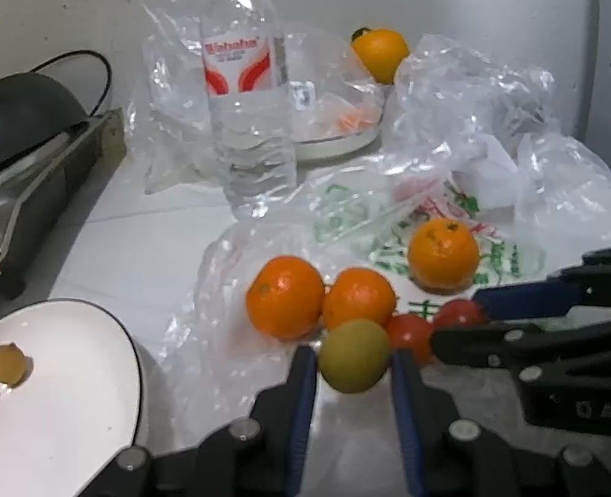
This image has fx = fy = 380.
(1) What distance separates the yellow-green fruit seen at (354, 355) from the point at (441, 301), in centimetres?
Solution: 12.2 centimetres
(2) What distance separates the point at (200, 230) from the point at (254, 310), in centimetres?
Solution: 15.6 centimetres
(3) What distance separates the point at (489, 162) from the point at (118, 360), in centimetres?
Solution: 26.2 centimetres
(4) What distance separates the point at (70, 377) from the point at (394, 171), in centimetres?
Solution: 24.6 centimetres
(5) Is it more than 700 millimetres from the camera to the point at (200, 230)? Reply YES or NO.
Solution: NO
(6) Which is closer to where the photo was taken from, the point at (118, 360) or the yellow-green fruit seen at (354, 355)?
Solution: The yellow-green fruit seen at (354, 355)
